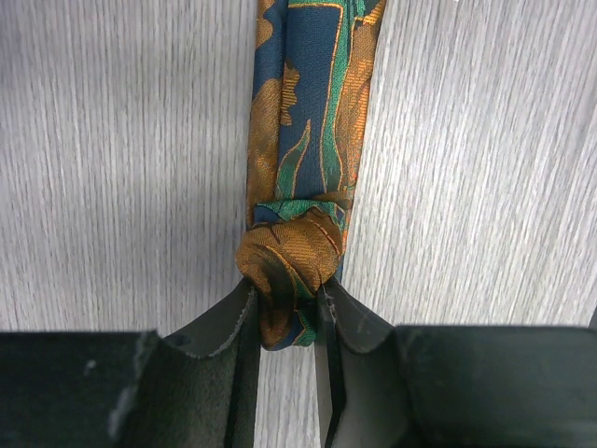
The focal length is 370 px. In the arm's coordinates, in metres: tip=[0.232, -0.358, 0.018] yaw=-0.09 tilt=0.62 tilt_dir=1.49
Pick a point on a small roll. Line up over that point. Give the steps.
Small roll: at (289, 266)
Going straight down, the gripper lands at: (291, 270)
Error right in the image ≈ 0.000 m
Error up in the image ≈ 0.013 m
Image right, in the arm's axes = (cos(yaw), sin(yaw)) = (cos(-0.09), sin(-0.09)) = (0.996, -0.090)
Image up, in the arm's axes = (-sin(yaw), cos(yaw)) = (0.090, 0.996)
Move = error right * image right + error up * image up = 0.000 * (0.996, -0.090) + 0.013 * (0.090, 0.996) = (0.001, 0.013) m
Goal = tip + move = (0.232, -0.358) + (0.001, 0.013) = (0.233, -0.345) m
Distance to move = sqrt(0.001^2 + 0.013^2) = 0.013 m
Lined up already (within 0.02 m)? 0.013 < 0.02, so yes
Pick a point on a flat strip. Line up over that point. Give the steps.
Flat strip: at (312, 112)
Going straight down, the gripper lands at: (291, 270)
Error right in the image ≈ 0.006 m
Error up in the image ≈ 0.062 m
Image right, in the arm's axes = (cos(yaw), sin(yaw)) = (cos(-0.09), sin(-0.09)) = (0.996, -0.090)
Image up, in the arm's axes = (-sin(yaw), cos(yaw)) = (0.090, 0.996)
Move = error right * image right + error up * image up = 0.006 * (0.996, -0.090) + 0.062 * (0.090, 0.996) = (0.012, 0.061) m
Goal = tip + move = (0.232, -0.358) + (0.012, 0.061) = (0.244, -0.297) m
Distance to move = sqrt(0.012^2 + 0.061^2) = 0.062 m
Lined up already (within 0.02 m)? 0.062 >= 0.02, so no
